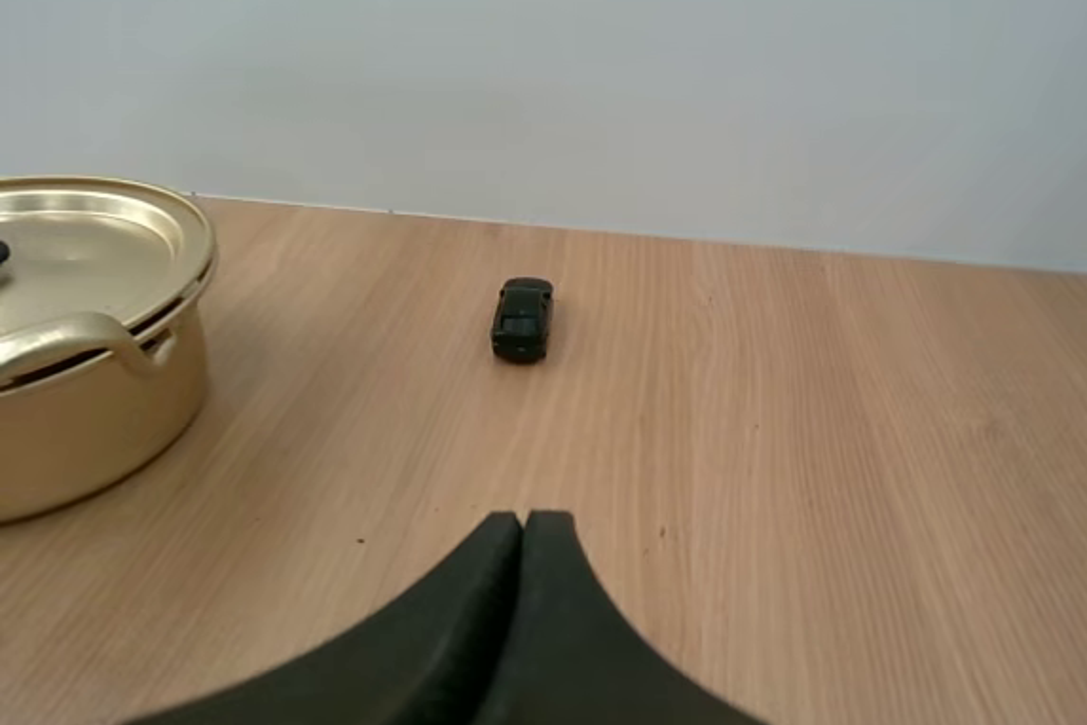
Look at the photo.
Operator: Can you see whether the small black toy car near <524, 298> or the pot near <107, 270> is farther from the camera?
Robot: It's the small black toy car.
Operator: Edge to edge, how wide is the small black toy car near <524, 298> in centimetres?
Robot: I'd estimate 2.7 centimetres.
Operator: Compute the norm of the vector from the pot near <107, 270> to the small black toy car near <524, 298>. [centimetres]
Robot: Straight line: 17.9 centimetres.
